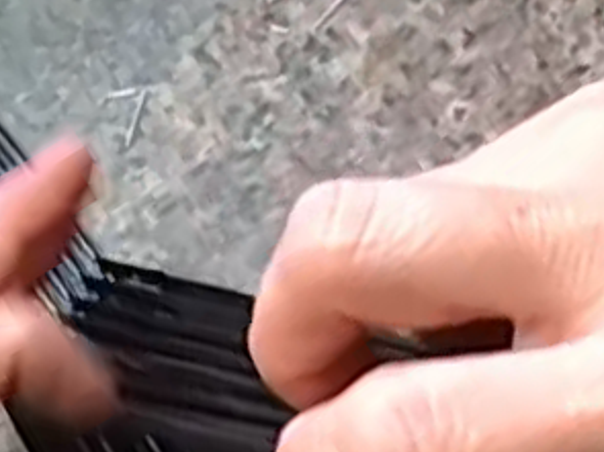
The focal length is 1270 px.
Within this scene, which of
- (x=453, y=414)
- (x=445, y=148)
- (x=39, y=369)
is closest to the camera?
(x=453, y=414)

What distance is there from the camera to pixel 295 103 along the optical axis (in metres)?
0.31

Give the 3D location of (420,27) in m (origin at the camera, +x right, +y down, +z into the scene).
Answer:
(0.030, -0.050, 0.315)

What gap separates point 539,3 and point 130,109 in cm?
10.5

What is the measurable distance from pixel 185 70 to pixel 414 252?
0.16m

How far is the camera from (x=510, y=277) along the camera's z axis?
16.4 centimetres

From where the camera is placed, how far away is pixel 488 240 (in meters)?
0.16

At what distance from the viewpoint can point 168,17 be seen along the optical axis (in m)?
0.32

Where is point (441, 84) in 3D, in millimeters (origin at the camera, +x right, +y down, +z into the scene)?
(34, -35, 309)

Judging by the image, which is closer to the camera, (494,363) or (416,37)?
(494,363)

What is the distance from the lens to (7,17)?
1.066 feet

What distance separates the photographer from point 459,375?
161 mm

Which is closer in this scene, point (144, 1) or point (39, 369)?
point (39, 369)

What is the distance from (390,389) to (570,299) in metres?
0.03

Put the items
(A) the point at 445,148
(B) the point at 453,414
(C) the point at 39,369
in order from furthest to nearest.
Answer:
1. (A) the point at 445,148
2. (C) the point at 39,369
3. (B) the point at 453,414

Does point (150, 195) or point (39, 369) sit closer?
point (39, 369)

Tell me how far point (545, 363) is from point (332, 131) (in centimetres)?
15.4

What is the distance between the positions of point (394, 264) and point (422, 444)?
0.02 meters

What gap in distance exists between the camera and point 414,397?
6.29 inches

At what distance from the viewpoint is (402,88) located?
310 mm

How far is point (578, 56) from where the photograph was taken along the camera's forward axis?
309mm

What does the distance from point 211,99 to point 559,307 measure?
16.3cm

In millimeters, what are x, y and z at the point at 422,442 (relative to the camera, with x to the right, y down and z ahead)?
(15, 27, 158)
